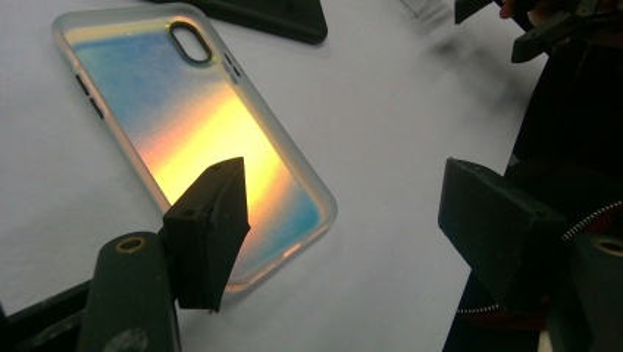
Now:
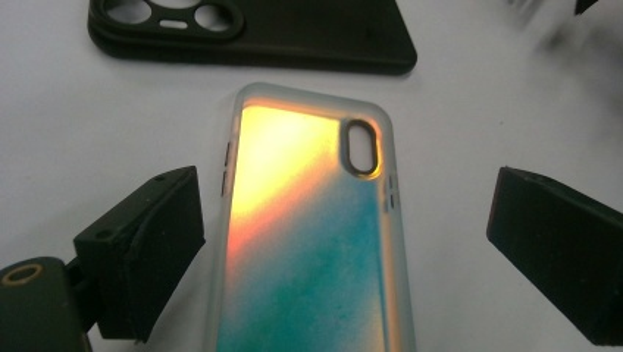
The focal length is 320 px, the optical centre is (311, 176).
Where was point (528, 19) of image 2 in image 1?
[428, 31]
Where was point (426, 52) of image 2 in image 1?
[340, 34]
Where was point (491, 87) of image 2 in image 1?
[389, 69]
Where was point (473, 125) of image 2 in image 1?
[369, 91]
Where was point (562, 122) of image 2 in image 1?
[442, 105]
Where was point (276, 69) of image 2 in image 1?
[208, 18]
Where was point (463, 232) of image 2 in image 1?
[347, 161]
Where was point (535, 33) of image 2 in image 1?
[432, 41]
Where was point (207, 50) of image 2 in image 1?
out of view
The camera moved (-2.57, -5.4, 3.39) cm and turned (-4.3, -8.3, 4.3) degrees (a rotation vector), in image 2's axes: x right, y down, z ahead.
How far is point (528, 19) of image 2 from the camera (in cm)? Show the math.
Match in image 1: (428, 31)
Lens distortion: small
Corrected for the turn = (428, 31) rotated by (4.3, 8.3, -4.3) degrees = (476, -21)
Disparity in x = 476 − 528 = -52 px
Pixels from centre = 476 − 311 = 165 px
Depth = (focal length × move right − pixels from centre × move ahead) ÷ disparity = (320 × (-2.57) − 165 × 3.39) ÷ (-52) = (-822.4 − 559.35) ÷ (-52) = -1381.75 ÷ (-52) = 26.6 cm
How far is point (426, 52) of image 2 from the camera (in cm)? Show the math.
Match in image 1: (340, 34)
Lens distortion: small
Corrected for the turn = (340, 34) rotated by (4.3, 8.3, -4.3) degrees = (377, -3)
Disparity in y = -3 − 52 = -55 px
Pixels from centre = -3 − 176 = -179 px
Depth = (focal length × move down − pixels from centre × move ahead) ÷ disparity = (320 × (-5.4) − (-179) × 3.39) ÷ (-55) = (-1728 − (-606.81)) ÷ (-55) = -1121.19 ÷ (-55) = 20.4 cm
